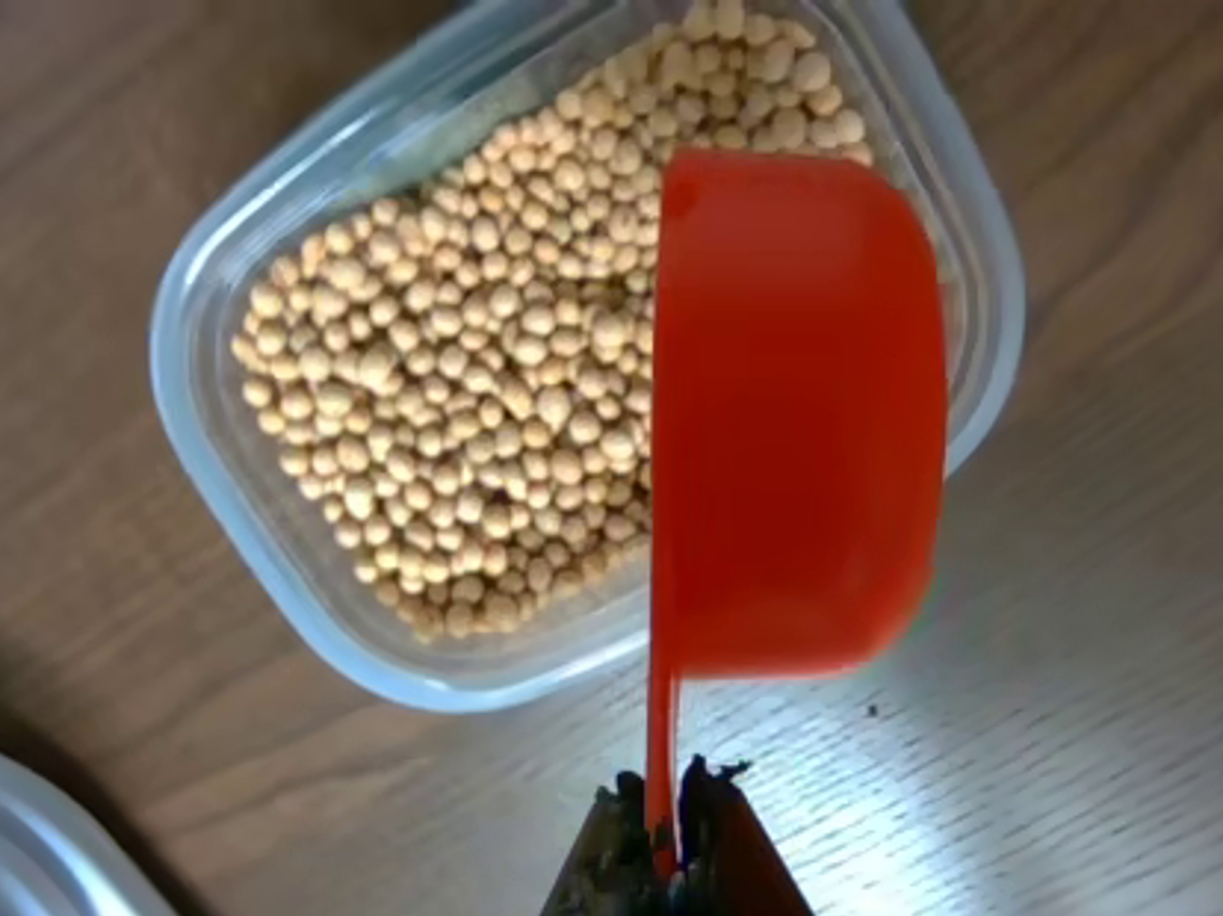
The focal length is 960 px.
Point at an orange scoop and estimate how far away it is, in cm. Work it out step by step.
Pixel: (802, 356)
Edges: (655, 494), (938, 500)
Size in the image = √((938 − 655)² + (500 − 494)²) = 283 px
True size ≈ 2.9 cm
Depth = focal length × true size ÷ size in the image = 960 × 2.9 ÷ 283 = 9.8 cm
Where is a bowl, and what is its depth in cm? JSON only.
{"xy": [491, 63], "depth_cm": 17.4}
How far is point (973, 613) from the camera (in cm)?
26.2
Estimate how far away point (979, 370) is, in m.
0.176
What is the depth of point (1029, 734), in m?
0.270
